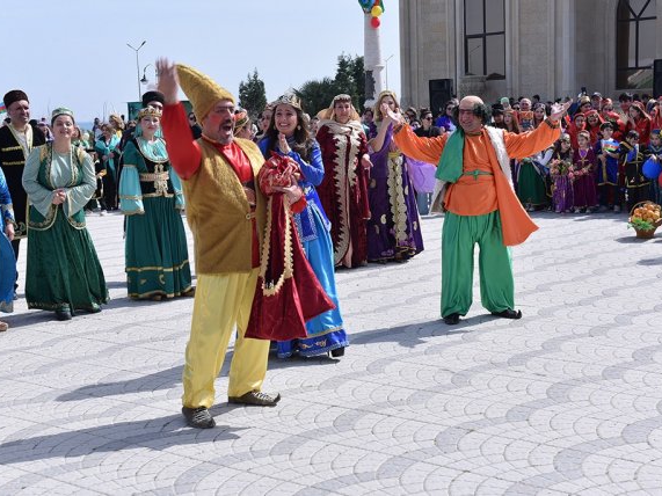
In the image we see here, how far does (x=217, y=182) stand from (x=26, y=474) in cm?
176

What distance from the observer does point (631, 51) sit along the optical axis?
28.0m

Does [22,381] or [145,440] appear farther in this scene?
[22,381]

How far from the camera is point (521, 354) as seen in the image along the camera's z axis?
705cm

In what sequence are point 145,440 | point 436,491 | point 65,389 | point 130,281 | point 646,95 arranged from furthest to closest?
point 646,95 → point 130,281 → point 65,389 → point 145,440 → point 436,491

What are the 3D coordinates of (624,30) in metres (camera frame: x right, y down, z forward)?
(7.91, -5.86, 27.98)

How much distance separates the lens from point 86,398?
6.33 meters

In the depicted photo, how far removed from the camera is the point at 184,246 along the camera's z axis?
982 cm

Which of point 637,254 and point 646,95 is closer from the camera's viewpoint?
point 637,254

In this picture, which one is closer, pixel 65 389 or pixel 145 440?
pixel 145 440

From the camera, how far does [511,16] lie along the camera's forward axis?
92.0 ft

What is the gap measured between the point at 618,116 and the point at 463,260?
33.6 ft

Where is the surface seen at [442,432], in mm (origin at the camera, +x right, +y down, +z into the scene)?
(577, 959, 5385)

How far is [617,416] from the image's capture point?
5.55 meters

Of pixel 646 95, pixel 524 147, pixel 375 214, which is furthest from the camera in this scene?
pixel 646 95

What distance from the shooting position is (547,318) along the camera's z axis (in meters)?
8.22

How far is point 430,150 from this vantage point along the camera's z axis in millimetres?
8372

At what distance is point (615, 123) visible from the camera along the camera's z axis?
16592mm

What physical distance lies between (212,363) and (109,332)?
2898 mm

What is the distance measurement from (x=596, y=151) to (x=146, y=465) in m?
12.5

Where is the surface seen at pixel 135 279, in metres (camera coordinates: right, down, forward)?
(-1.83, 0.30, 9.71)

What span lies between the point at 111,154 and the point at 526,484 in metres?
16.4

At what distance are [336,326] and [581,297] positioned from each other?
9.45 ft
